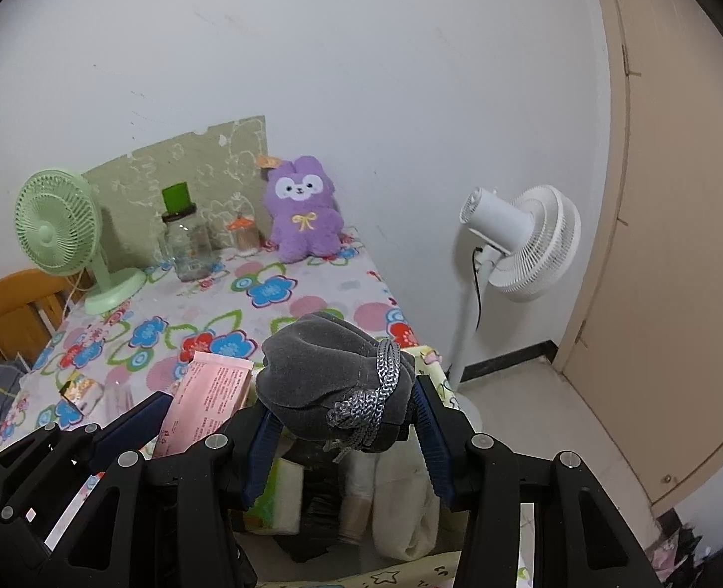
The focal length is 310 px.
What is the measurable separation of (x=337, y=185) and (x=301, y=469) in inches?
23.34

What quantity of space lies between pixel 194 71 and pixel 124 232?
40.8cm

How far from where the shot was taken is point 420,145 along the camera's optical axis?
64.4 centimetres

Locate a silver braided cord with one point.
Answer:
[387,376]

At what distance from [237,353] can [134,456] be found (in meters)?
0.318

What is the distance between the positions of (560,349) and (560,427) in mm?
351

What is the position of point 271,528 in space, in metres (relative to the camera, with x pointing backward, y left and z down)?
(-0.140, 0.053, 0.142)

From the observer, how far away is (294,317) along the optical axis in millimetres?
418

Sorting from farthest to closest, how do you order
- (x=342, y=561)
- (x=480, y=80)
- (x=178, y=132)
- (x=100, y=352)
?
(x=480, y=80)
(x=178, y=132)
(x=100, y=352)
(x=342, y=561)

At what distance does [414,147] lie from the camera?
645mm

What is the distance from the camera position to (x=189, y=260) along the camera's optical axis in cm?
51.1

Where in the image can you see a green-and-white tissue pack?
(282, 497)

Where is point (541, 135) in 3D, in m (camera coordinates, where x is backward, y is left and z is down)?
(-0.677, -0.513, -0.451)

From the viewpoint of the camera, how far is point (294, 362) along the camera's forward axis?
93 millimetres

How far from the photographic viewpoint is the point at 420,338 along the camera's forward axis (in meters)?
0.954

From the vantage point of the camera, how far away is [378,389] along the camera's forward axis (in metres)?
0.091

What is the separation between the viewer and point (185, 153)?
1.735ft

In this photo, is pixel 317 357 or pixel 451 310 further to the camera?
pixel 451 310

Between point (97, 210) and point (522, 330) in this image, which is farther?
point (522, 330)
